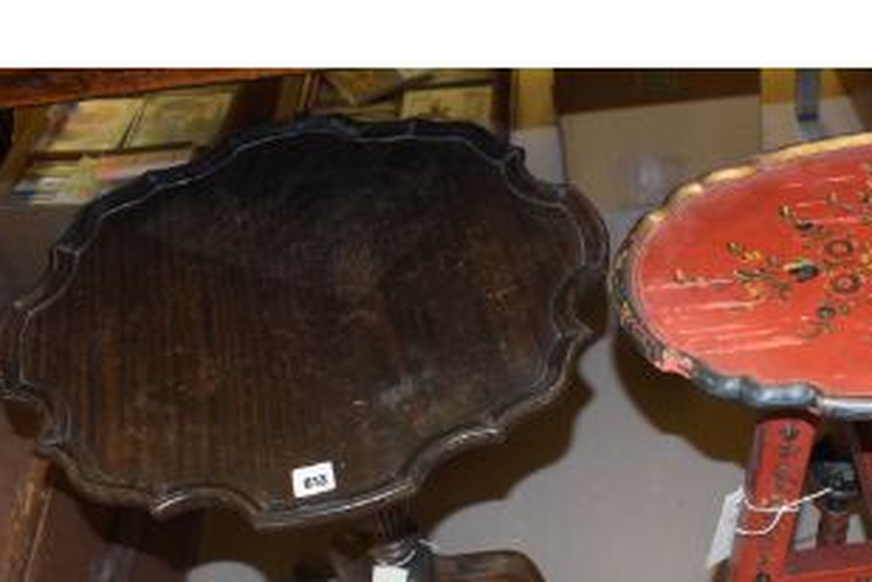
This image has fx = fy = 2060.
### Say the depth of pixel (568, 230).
184 cm

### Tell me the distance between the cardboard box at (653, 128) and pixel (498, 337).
105 cm

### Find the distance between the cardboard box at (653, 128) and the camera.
273 cm

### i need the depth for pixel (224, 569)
239 cm

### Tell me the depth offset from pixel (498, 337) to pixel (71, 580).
28 cm

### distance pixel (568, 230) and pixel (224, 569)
76 cm

